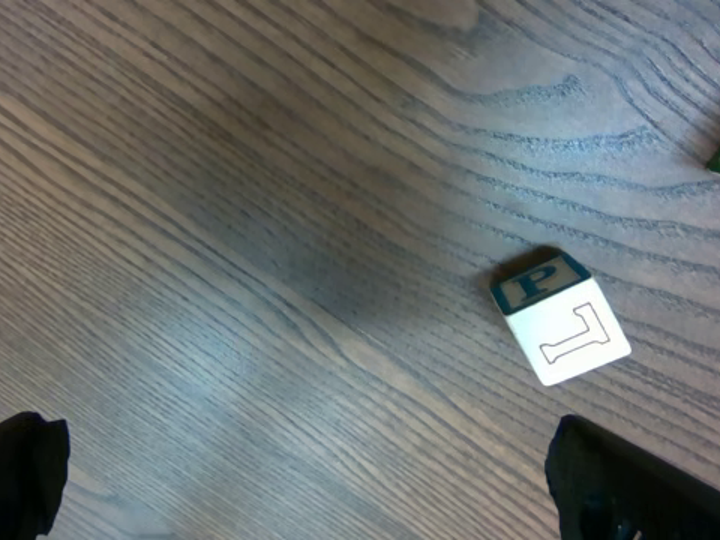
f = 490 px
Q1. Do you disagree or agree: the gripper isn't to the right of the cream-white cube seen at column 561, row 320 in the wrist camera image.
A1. agree

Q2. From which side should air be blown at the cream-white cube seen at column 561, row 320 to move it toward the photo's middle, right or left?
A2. right

